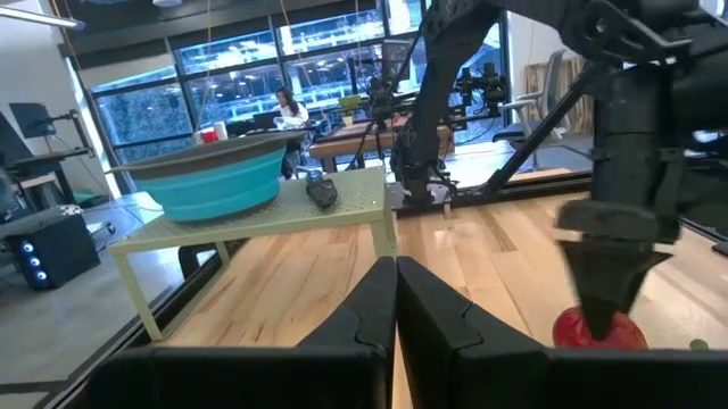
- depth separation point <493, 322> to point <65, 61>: 399 cm.
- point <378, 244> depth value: 40 cm.
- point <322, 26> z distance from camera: 392 cm.
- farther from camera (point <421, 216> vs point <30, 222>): Point <30, 222>.
